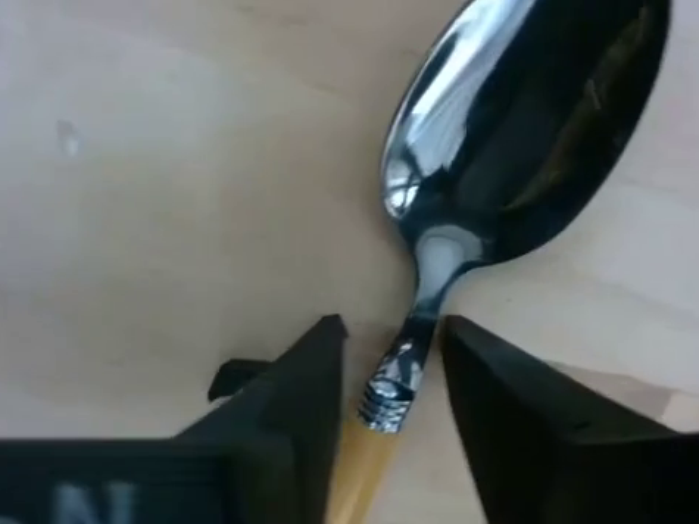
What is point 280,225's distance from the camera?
93 millimetres

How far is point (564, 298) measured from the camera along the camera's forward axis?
101mm

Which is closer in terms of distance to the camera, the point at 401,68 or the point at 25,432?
the point at 401,68

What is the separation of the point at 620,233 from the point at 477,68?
48mm

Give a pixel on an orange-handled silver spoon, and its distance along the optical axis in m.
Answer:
(508, 143), 0.080 m

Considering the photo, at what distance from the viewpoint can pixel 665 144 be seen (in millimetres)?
91

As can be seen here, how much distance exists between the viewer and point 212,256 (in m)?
0.094

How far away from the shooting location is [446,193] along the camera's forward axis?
83mm

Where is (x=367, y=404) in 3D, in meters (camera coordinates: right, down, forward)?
(0.004, 0.029, 0.098)

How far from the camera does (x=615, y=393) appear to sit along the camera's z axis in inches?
4.35

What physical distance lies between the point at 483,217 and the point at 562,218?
0.015m

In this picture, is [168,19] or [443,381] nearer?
[168,19]

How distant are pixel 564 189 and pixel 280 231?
53mm

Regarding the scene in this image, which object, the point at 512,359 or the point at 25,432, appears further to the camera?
the point at 25,432

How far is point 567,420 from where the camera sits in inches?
2.43

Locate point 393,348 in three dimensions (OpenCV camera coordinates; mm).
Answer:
(9, 18, 99)

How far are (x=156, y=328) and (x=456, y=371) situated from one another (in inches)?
2.43

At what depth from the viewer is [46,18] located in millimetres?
79
